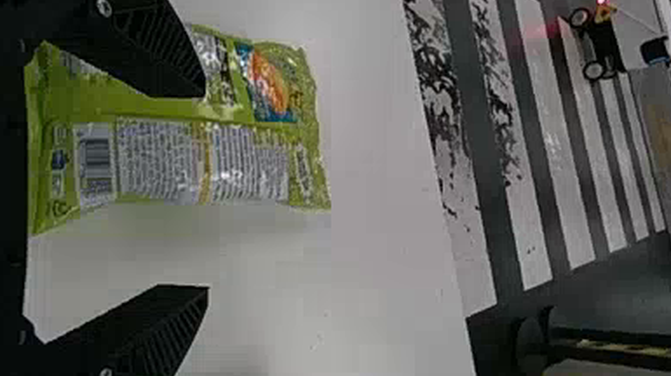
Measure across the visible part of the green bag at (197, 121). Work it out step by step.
True size ~ 21.1 cm
Opposite edges: (41, 135), (314, 112)
Apparent size = sqrt((314 - 41)**2 + (135 - 112)**2) = 274 px
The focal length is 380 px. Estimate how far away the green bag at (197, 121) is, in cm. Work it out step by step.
Distance from the camera = focal length * true size / apparent size = 380 * 21.1 / 274 = 29.3 cm
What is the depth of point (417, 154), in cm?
51.9
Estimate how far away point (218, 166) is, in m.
0.274
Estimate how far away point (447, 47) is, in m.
2.118
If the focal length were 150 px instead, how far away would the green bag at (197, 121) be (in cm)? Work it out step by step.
Distance from the camera = focal length * true size / apparent size = 150 * 21.1 / 274 = 11.6 cm
